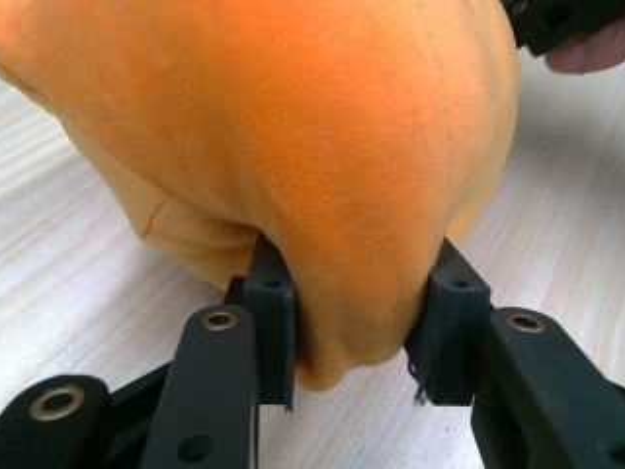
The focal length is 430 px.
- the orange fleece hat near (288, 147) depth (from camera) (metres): 0.071
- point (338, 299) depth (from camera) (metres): 0.080
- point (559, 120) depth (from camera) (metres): 0.252
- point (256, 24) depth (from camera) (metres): 0.076
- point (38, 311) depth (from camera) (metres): 0.135
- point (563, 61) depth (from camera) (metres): 0.167
